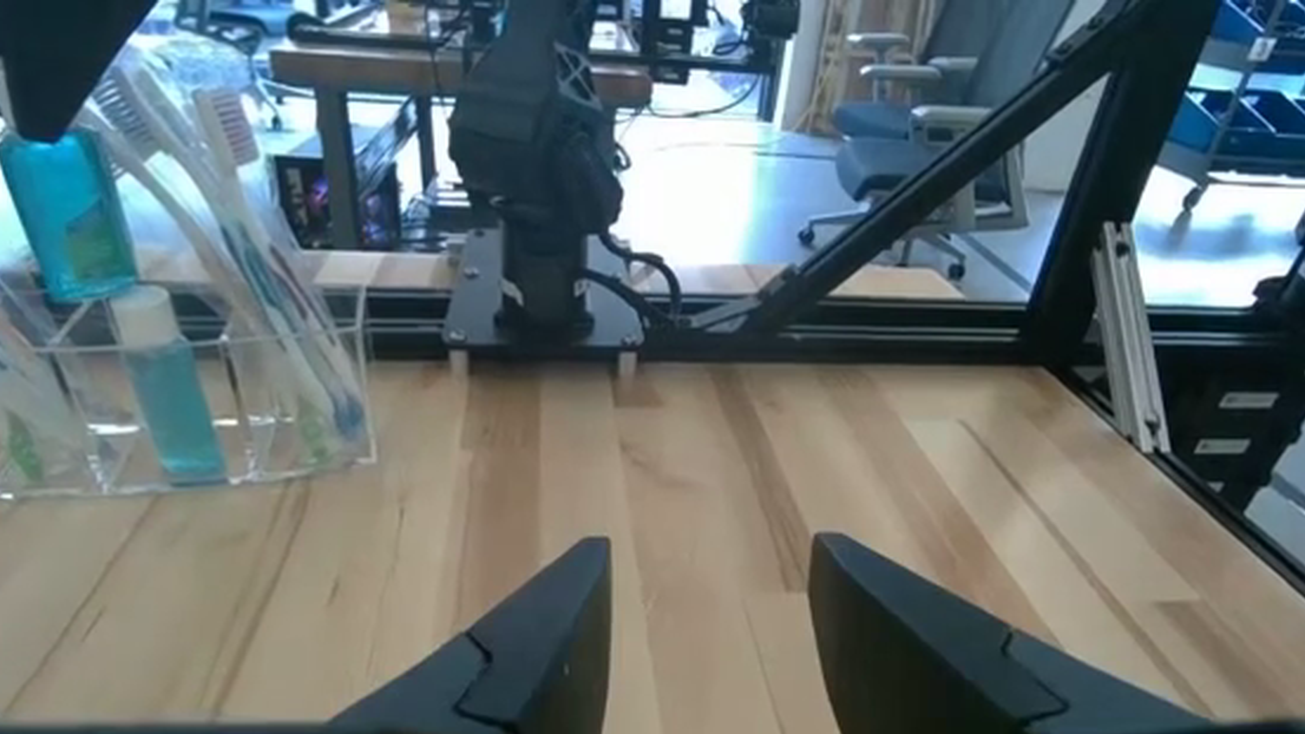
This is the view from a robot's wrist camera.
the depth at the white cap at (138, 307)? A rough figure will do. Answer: about 0.33 m
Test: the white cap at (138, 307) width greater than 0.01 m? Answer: yes
